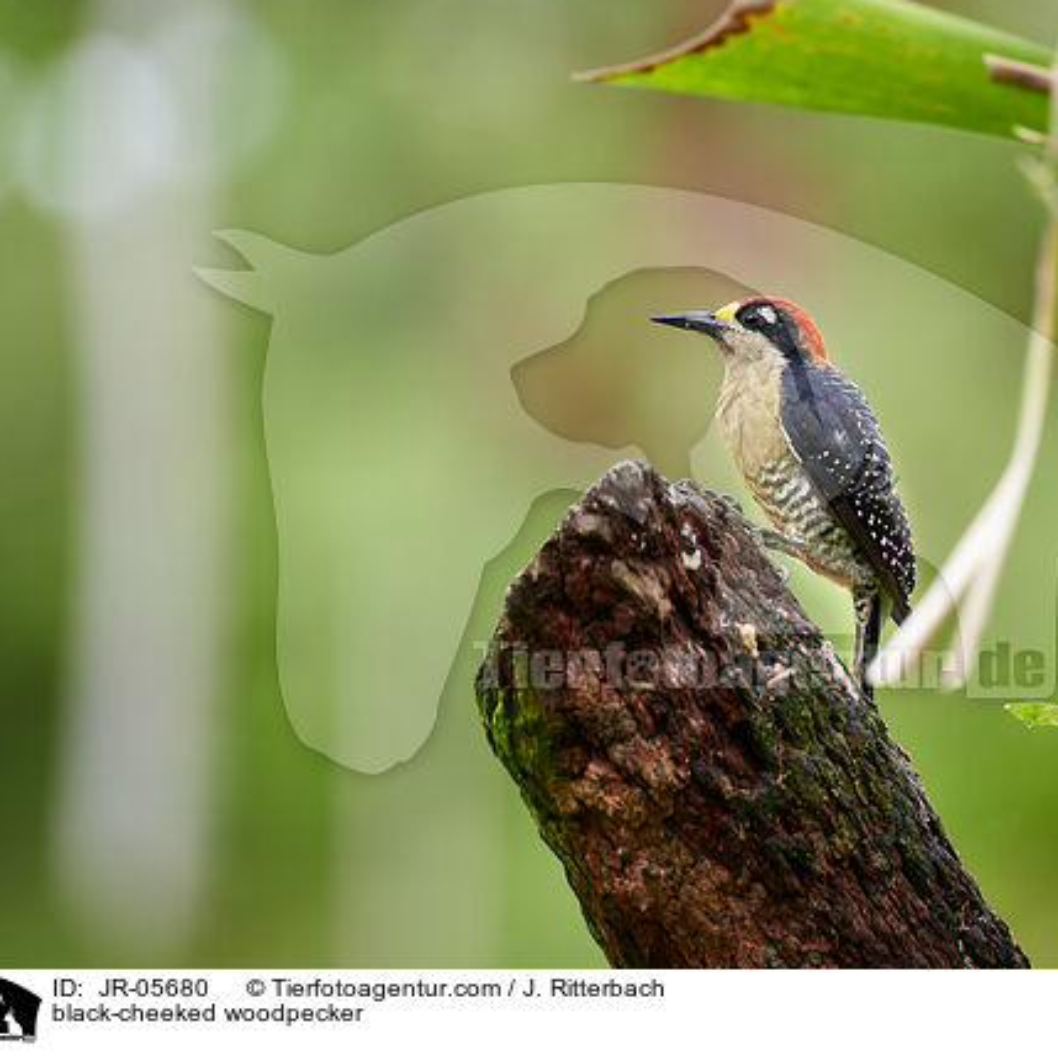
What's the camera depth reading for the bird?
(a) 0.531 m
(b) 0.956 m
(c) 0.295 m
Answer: (b) 0.956 m
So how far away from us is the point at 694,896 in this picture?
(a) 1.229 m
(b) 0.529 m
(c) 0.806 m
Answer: (c) 0.806 m
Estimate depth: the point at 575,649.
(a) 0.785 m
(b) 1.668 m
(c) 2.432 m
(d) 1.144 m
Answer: (a) 0.785 m
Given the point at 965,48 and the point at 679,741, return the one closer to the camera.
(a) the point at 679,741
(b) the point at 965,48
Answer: (b) the point at 965,48
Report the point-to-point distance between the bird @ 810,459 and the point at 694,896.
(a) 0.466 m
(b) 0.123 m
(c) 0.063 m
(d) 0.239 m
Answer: (d) 0.239 m
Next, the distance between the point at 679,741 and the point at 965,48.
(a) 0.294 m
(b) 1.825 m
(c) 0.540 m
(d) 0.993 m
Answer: (a) 0.294 m
